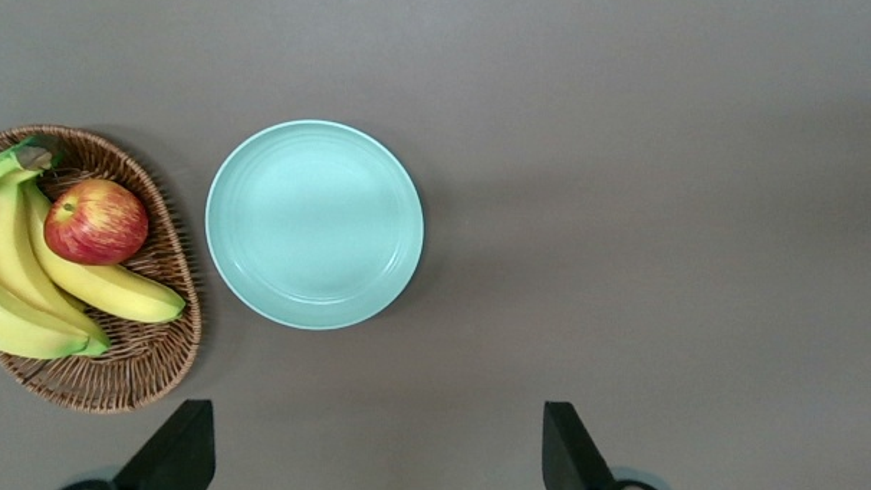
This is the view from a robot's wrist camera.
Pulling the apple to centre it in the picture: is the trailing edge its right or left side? left
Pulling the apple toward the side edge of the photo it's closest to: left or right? left
